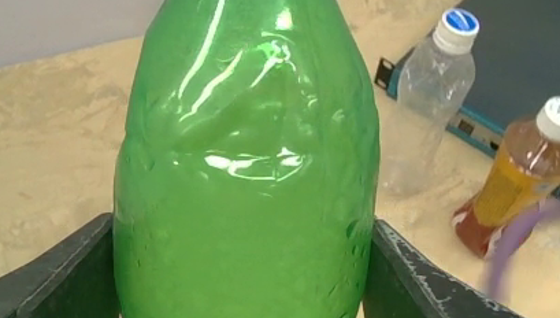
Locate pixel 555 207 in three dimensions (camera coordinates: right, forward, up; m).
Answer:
(0.283, 0.612, -0.050)

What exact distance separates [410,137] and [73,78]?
1.284ft

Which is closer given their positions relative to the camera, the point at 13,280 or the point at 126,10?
the point at 13,280

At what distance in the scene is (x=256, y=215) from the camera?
10.9 cm

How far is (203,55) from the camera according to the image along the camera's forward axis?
0.107 metres

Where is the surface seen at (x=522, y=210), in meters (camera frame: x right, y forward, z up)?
(0.208, 0.511, -0.044)

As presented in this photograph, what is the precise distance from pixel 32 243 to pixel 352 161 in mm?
509

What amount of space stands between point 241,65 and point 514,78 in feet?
2.022

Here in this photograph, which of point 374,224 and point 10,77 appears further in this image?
point 10,77

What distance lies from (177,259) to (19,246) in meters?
0.497

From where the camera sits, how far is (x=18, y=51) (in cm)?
67.7

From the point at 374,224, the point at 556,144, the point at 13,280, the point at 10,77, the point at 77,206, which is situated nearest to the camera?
the point at 13,280

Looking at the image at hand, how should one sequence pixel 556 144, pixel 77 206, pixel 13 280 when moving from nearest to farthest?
pixel 13 280 → pixel 556 144 → pixel 77 206

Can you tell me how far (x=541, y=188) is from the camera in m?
0.475

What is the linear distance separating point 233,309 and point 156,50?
5.2cm

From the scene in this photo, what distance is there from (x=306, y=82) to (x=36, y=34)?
0.644 m

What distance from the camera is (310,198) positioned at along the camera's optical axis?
11.1cm

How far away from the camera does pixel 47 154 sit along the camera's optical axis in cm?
61.3

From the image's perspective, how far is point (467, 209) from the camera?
0.558 m

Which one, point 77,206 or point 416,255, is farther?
point 77,206

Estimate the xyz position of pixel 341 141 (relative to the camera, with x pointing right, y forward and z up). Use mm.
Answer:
(12, 113, 3)

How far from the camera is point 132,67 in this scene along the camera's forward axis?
692mm

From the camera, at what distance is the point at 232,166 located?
10.7cm
